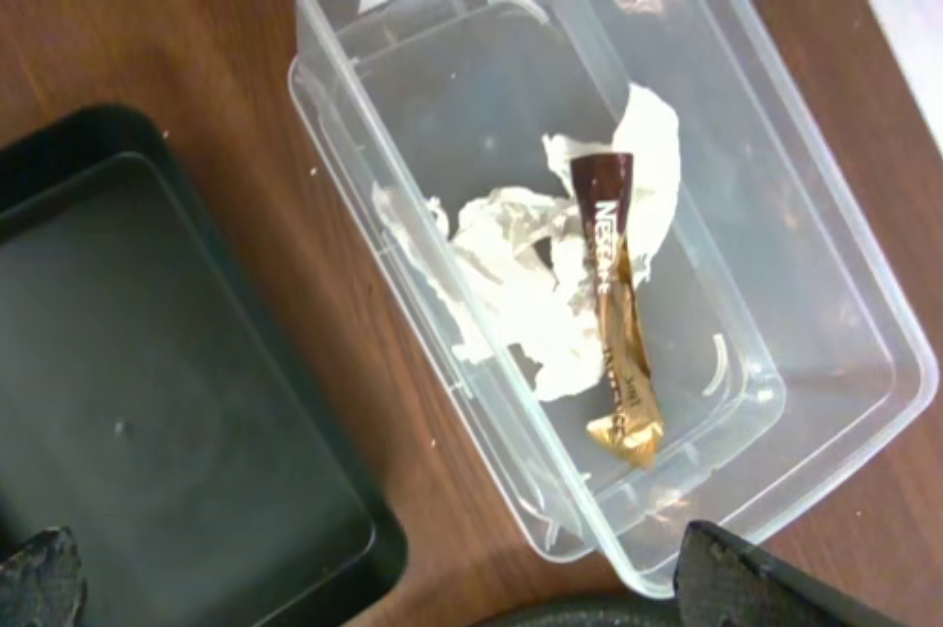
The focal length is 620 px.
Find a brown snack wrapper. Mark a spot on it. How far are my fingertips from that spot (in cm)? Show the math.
Where the fingertips would meet: pixel (379, 559), depth ~ 9.5 cm
Brown snack wrapper: pixel (630, 431), depth ~ 33.8 cm
Ahead = object depth - fingertip depth = 33.8 - 9.5 = 24.3 cm
Right of the fingertips ~ 13.6 cm
Down from the fingertips ~ 1.6 cm
Total distance = sqrt(ahead**2 + right**2 + down**2) = sqrt(24.3**2 + 13.6**2 + 1.6**2) = 27.9 cm
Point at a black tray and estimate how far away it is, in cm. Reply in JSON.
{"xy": [46, 374], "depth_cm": 30.9}
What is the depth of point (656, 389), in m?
0.37
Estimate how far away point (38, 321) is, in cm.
31.0
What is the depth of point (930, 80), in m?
0.41
